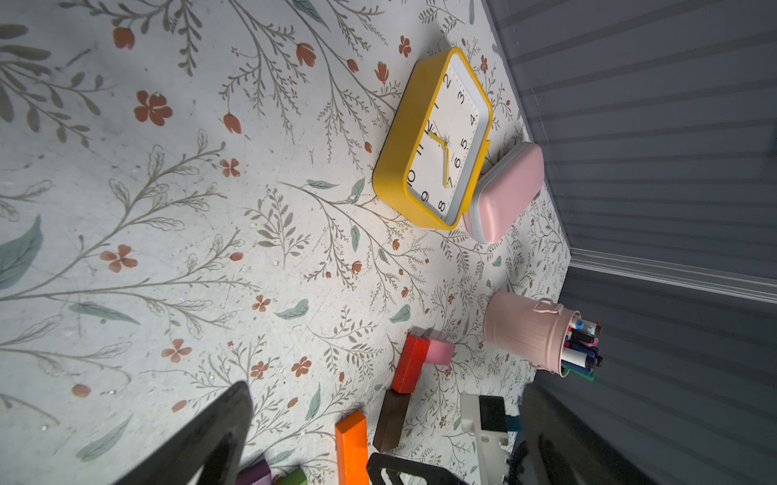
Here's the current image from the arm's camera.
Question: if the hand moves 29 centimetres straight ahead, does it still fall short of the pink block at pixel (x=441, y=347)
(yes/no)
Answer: No.

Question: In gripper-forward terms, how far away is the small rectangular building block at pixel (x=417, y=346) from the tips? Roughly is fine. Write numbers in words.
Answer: Seventeen centimetres.

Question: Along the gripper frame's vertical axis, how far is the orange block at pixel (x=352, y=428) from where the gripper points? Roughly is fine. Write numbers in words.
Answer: Eighteen centimetres down.

